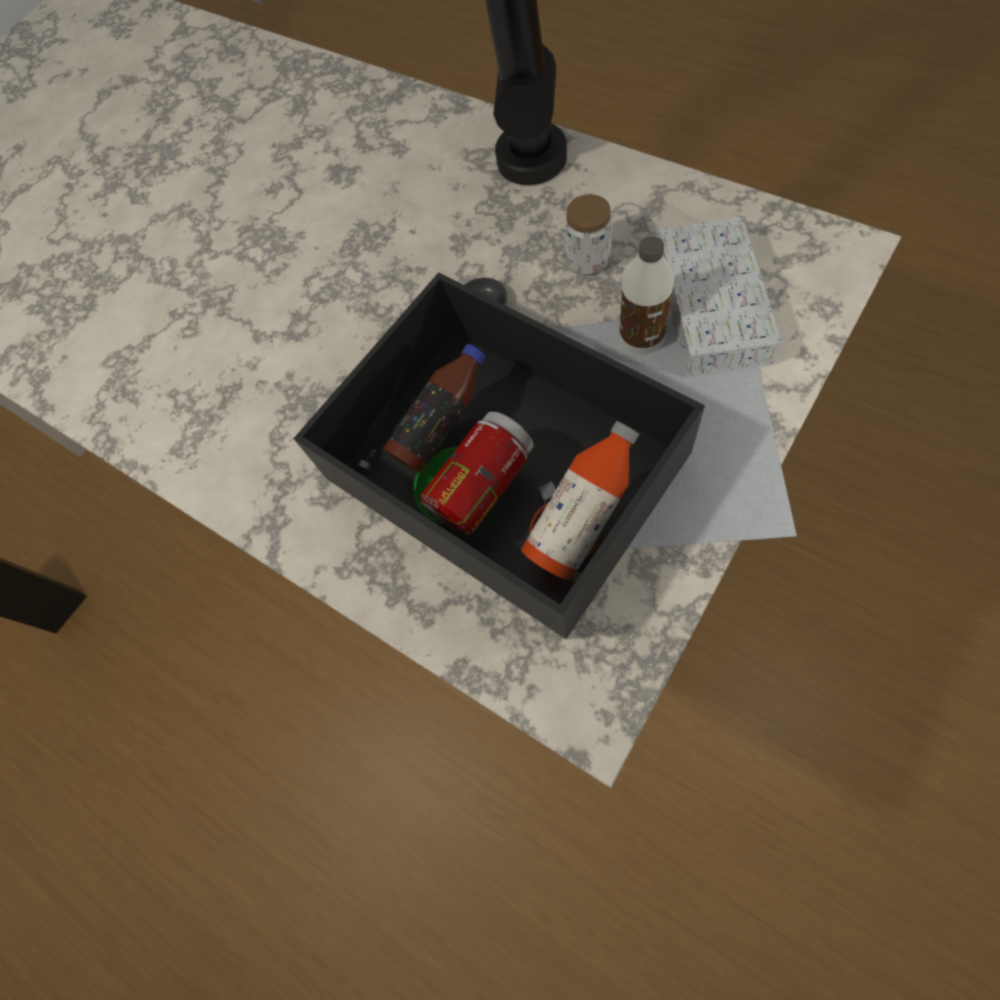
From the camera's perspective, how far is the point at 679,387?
0.954 metres

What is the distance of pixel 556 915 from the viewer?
1515mm

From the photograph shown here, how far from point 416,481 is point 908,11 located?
284.6 cm

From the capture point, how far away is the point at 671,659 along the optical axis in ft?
2.665

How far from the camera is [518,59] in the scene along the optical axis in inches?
38.05

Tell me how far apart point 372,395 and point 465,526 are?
0.824 ft

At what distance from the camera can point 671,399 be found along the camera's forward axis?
821 mm

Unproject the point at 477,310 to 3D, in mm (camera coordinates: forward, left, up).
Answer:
(936, 31, 257)

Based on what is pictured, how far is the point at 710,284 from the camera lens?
95.2 cm

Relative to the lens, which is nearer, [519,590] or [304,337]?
[519,590]

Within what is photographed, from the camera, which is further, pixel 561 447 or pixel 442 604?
pixel 561 447

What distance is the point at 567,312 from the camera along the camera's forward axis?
1029 mm

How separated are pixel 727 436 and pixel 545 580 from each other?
0.311 meters

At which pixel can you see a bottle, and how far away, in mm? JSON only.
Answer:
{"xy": [582, 504], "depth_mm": 767}

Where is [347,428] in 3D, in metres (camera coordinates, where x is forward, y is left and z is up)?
(0.928, 0.205, 0.096)

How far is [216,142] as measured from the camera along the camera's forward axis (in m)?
1.279

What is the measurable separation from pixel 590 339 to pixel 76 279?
0.888 meters

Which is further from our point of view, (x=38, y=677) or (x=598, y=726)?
(x=38, y=677)
